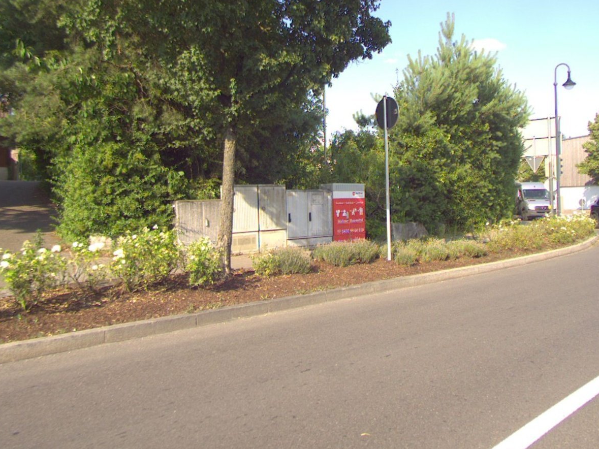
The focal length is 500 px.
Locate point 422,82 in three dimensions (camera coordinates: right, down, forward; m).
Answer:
(3.70, -4.13, 15.12)

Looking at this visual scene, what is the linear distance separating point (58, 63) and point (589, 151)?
6072 cm

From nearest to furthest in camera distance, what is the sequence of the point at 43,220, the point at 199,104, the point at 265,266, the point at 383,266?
the point at 199,104, the point at 265,266, the point at 383,266, the point at 43,220

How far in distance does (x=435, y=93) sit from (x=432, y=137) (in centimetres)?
137

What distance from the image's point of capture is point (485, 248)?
10.7 metres

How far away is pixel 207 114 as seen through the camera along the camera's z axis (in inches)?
274

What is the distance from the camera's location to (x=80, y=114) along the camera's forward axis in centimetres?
879

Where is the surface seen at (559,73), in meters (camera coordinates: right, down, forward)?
(11.13, -6.22, 21.66)

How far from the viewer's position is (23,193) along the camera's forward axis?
18.5 metres

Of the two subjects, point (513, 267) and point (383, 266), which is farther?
point (513, 267)

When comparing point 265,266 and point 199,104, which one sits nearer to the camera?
point 199,104

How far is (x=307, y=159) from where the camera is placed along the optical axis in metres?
15.9

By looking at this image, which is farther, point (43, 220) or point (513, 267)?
point (43, 220)

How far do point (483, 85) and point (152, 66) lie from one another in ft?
51.4

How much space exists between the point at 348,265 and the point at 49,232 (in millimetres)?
7262

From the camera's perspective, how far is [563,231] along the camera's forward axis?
47.4 feet

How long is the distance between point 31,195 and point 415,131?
13.9m

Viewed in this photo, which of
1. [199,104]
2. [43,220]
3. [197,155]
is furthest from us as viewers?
[43,220]

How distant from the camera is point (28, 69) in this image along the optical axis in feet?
27.9

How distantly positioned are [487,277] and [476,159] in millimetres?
10036

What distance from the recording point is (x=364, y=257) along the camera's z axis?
9.23m

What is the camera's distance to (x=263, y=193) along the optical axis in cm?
1099

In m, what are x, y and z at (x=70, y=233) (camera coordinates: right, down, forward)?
(-4.51, 0.16, 9.79)
